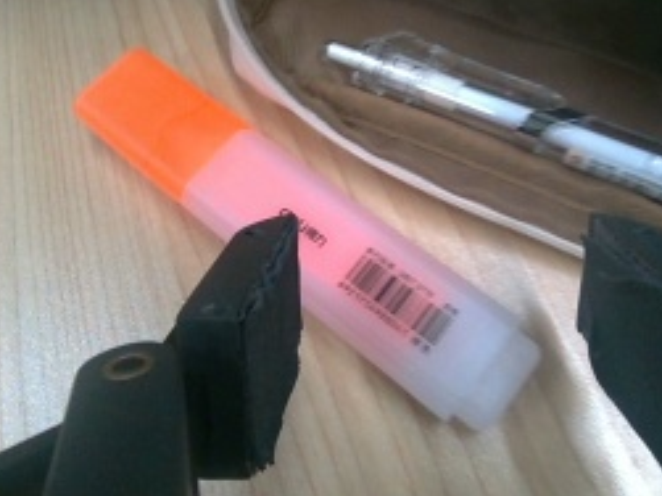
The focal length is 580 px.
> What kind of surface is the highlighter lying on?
A light wood-grain surface
> Give the depth of the spot at pixel 486,460 relative to the camera.
11.4 cm
> I'm trying to tell which is farther from the camera, the spot at pixel 629,455 or the spot at pixel 241,373.
the spot at pixel 629,455
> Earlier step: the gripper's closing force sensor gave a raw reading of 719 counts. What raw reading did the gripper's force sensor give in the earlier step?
719 counts
> Find the depth of the orange-capped translucent highlighter at 344,267.
11.8 cm
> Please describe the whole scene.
A highlighter with an orange cap and a translucent pinkish body lies on a light wood-grain surface, with a barcode on its side. Behind it is an open, brown-lined container, perhaps a pouch, with a clear and white pen in it. Dark gripper fingers show at the lower left and the right edge.
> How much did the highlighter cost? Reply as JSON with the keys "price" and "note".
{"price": null, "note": "The price can't be told from the photo."}
